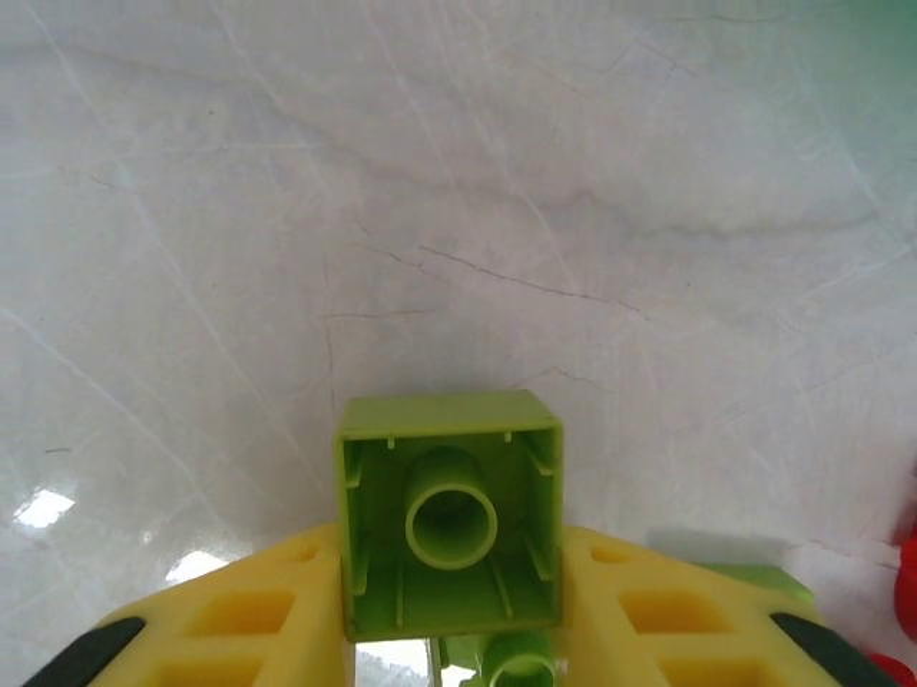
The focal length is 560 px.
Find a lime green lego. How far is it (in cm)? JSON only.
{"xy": [450, 487], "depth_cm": 8.1}
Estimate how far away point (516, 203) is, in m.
0.10
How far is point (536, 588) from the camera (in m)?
0.09
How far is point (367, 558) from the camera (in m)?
0.09
